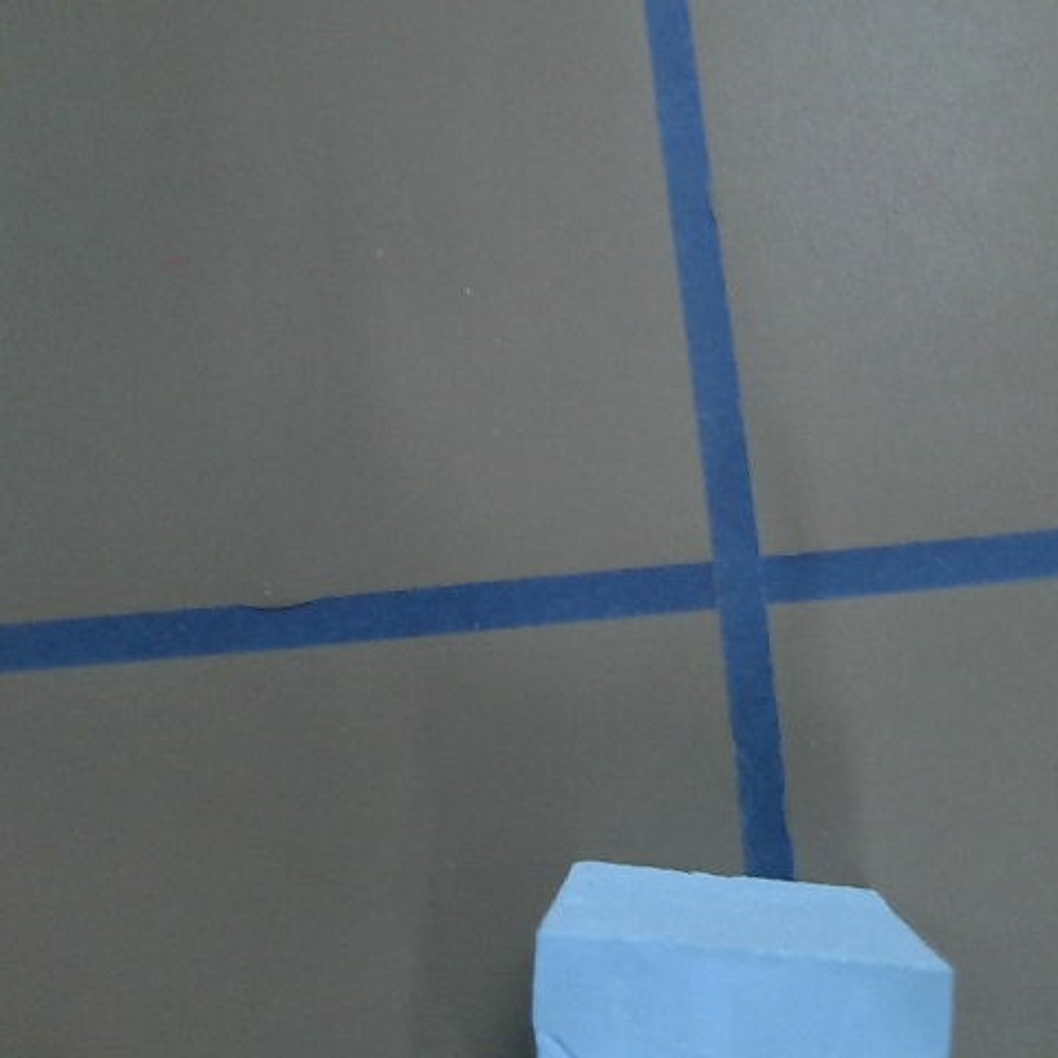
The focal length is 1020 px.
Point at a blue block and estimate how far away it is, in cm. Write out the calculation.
Position in the image: (660, 964)
Endpoints: (536, 959), (940, 959)
Span in the image = 940 - 536 = 404 px
Real span ≈ 5.5 cm
Depth = focal length × real span / span in the image = 1020 × 5.5 / 404 = 13.9 cm
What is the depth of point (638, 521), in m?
0.214
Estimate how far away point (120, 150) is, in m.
0.229
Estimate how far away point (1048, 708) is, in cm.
20.7
